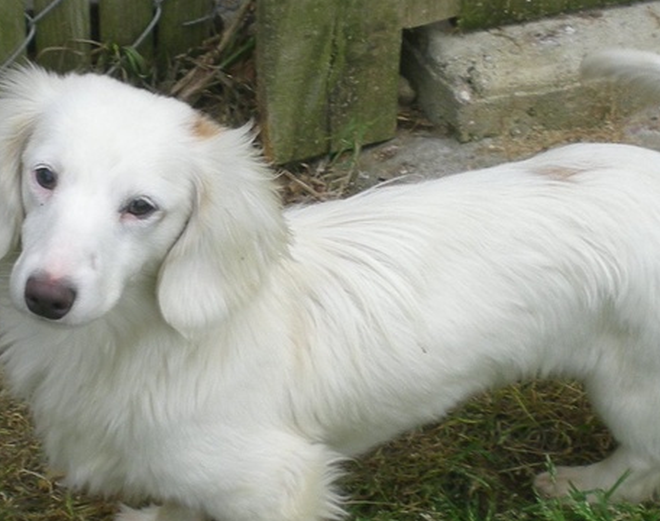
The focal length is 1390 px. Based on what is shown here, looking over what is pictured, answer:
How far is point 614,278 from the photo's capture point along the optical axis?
263cm

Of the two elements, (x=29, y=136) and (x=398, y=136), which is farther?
(x=398, y=136)

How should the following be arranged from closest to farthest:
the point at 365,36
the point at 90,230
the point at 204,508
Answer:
the point at 90,230
the point at 204,508
the point at 365,36

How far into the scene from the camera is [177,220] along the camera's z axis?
2.35 metres

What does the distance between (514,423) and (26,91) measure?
4.93 feet

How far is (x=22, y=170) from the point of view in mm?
2377

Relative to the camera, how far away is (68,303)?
7.05ft

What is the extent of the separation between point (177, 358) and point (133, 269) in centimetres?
26

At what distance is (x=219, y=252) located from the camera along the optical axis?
7.73 ft

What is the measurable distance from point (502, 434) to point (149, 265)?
1270mm

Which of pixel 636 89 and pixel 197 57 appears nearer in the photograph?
pixel 636 89

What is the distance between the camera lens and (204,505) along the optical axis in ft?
8.62

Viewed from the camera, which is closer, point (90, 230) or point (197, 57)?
point (90, 230)

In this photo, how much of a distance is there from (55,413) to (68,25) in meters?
1.63

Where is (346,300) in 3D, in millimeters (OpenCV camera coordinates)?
(32, 76, 2653)

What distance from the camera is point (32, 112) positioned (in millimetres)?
2406

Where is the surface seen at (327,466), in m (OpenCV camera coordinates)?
(0.00, 0.41, 2.73)

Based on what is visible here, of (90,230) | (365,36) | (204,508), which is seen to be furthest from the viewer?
(365,36)

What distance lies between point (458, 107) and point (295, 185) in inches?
20.3

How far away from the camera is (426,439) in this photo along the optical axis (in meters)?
3.32

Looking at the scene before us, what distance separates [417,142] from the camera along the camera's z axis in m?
4.08

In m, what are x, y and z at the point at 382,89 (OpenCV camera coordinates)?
(0.15, -0.49, 3.96)

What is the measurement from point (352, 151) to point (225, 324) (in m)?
1.56
